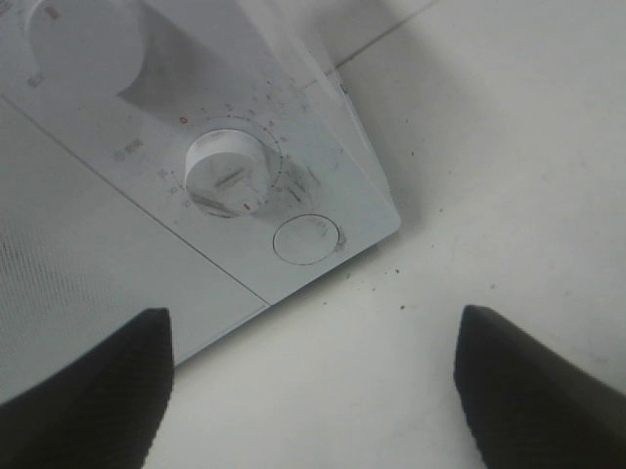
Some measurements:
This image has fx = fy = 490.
Give the knob's location relative to the fingertip point as (x, y, z) in centimeters; axes follow the camera with x forward, y left, z up.
8.5, 3.6, 4.9
how far away is the button from the gripper's fingertips in x, y and z? use centimeters and camera axes x forward, y left, z up, measuring from the fingertips.
13.8, 0.3, 1.8
